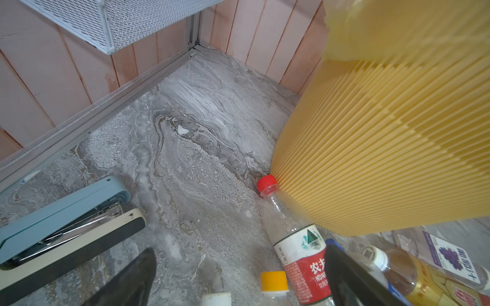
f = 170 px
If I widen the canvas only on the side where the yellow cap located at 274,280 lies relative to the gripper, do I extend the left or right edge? right
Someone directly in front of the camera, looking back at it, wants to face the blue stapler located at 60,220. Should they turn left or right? right
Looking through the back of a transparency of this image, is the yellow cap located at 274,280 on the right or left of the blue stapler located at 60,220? left
